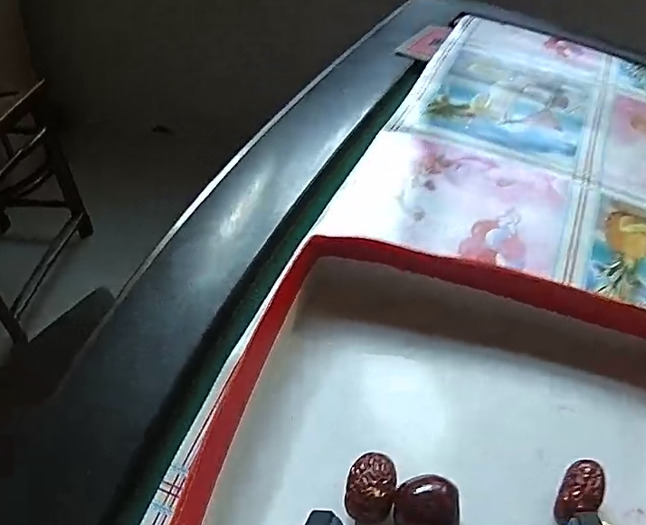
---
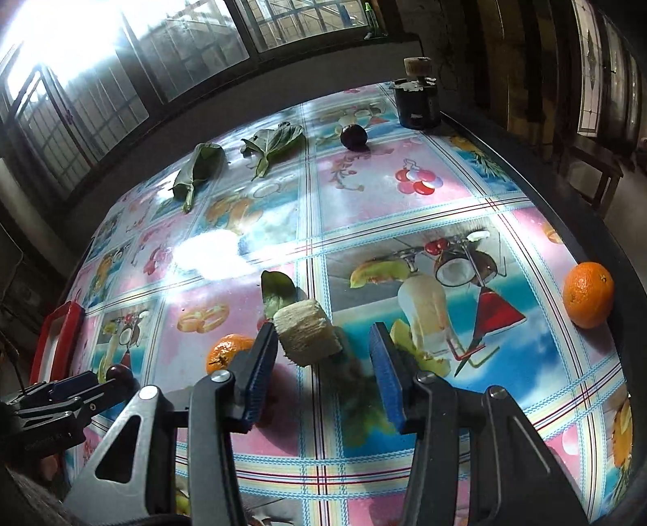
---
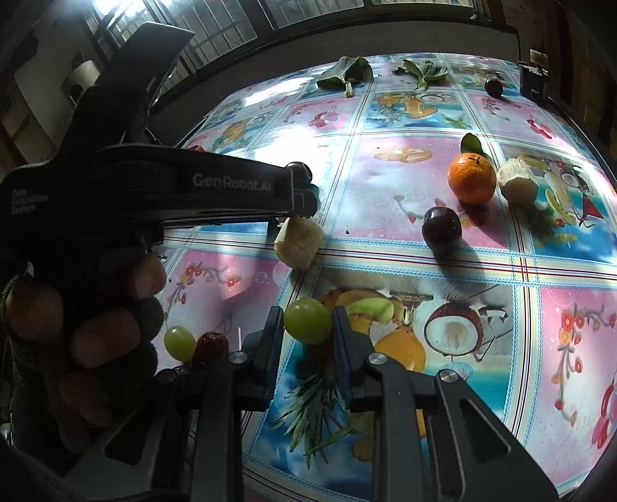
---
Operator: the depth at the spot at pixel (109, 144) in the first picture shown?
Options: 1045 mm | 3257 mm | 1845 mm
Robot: 1845 mm
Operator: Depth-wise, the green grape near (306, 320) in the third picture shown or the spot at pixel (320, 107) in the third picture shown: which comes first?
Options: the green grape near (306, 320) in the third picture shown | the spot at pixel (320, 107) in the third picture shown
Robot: the green grape near (306, 320) in the third picture shown
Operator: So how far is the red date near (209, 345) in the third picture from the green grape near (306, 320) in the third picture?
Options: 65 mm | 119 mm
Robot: 65 mm
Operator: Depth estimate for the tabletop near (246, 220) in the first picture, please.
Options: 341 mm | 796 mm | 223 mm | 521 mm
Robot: 341 mm
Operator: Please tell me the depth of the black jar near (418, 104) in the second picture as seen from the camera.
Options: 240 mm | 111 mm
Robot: 240 mm
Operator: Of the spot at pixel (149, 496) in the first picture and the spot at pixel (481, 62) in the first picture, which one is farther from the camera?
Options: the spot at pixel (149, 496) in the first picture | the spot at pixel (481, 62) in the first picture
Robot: the spot at pixel (481, 62) in the first picture
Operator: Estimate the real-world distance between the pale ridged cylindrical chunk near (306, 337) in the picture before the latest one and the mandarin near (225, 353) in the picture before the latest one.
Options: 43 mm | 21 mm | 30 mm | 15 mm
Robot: 43 mm
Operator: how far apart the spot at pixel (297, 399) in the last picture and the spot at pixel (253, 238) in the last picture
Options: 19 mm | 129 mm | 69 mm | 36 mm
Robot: 129 mm
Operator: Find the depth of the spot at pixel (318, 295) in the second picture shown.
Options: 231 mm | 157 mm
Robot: 157 mm
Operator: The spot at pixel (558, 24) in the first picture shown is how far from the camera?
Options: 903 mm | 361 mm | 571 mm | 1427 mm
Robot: 571 mm
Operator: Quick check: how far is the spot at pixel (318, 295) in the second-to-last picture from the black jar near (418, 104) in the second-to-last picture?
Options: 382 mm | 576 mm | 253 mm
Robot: 253 mm
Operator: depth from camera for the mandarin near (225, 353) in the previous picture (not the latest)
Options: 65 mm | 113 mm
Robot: 113 mm
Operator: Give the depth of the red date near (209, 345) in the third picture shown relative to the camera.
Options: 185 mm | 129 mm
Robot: 129 mm
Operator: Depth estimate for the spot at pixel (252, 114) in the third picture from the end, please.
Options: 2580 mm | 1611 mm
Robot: 1611 mm
